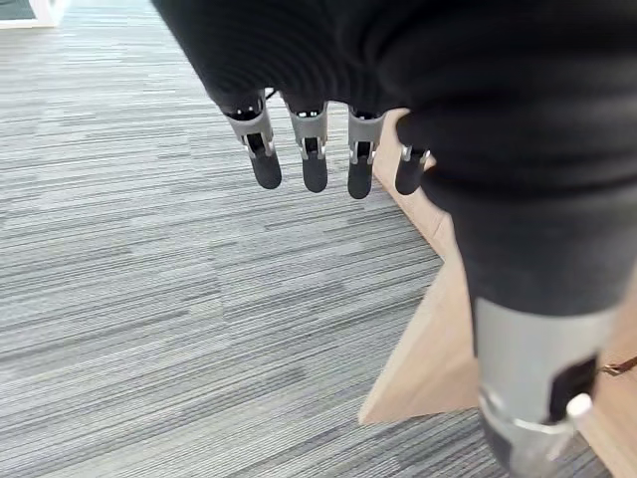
Q: Is the surface at (376, 344) more than 100 centimeters from where the picture was taken? Return a boolean.
A: false
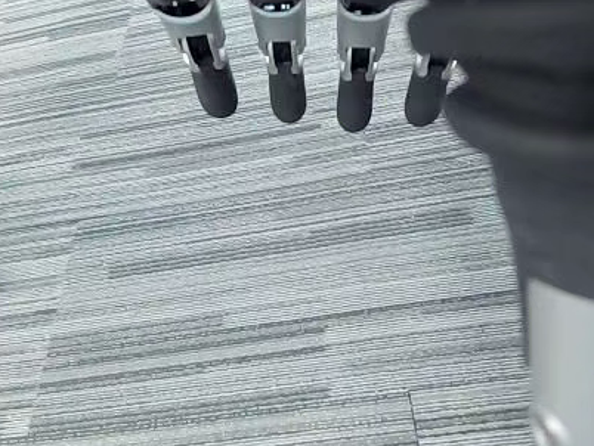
Q: Is the surface at (151, 132) more than 32 centimeters from where the picture was taken? Return a boolean.
A: true
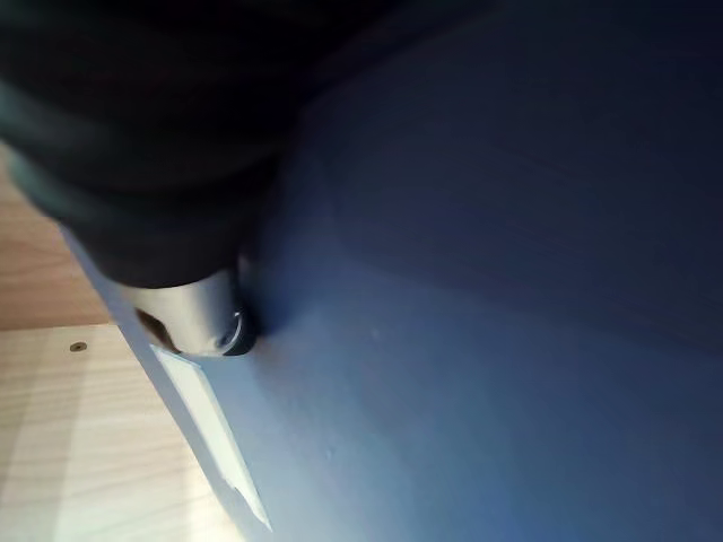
Q: Is the surface at (323, 299) more than 10 centimeters from where the picture was taken? Return a boolean.
A: false
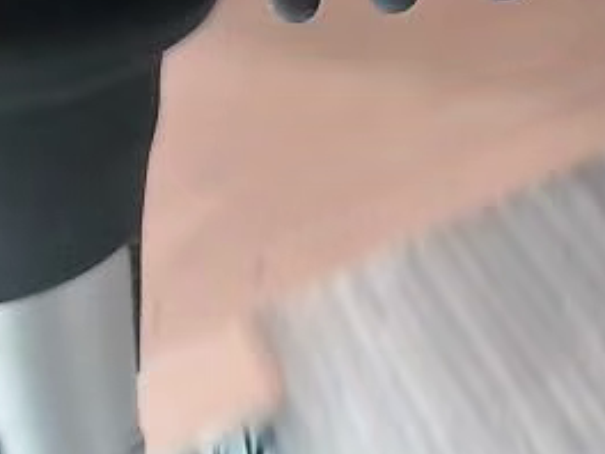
Q: Is the surface at (83, 33) more than 10 centimeters from where the picture was taken? Return a boolean.
A: false
